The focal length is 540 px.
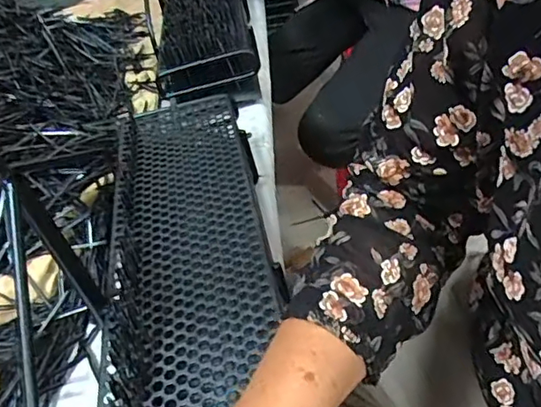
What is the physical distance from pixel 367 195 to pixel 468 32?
0.126 metres

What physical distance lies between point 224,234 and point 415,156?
212 millimetres

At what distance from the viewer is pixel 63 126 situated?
2.460 feet

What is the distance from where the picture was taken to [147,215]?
529 millimetres

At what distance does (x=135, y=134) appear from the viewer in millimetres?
665

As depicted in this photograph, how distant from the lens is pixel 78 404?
0.488 metres

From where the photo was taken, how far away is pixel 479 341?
44.2cm

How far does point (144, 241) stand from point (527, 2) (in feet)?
1.227

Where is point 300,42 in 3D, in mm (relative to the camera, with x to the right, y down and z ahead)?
(69, -365, 1216)

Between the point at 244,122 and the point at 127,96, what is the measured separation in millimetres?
252

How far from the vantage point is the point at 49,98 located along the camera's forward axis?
0.820 metres

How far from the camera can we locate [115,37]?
43.89 inches

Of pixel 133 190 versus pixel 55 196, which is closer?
pixel 133 190

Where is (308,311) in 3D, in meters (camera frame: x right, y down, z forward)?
(0.022, 0.062, 0.317)

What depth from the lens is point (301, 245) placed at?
4.733 ft

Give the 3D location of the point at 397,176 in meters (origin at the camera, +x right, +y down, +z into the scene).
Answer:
(0.080, -0.017, 0.342)

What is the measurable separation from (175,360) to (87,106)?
1.899 ft

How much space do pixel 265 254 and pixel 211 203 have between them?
0.299 ft

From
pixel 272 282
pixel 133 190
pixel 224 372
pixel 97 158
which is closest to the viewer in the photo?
pixel 224 372

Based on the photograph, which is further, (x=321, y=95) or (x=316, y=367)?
(x=321, y=95)

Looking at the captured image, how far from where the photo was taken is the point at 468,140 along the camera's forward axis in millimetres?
301

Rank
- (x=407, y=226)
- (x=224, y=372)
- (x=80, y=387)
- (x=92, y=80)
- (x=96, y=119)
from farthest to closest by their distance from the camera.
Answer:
(x=92, y=80) > (x=96, y=119) > (x=80, y=387) > (x=224, y=372) > (x=407, y=226)

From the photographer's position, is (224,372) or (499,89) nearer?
(499,89)
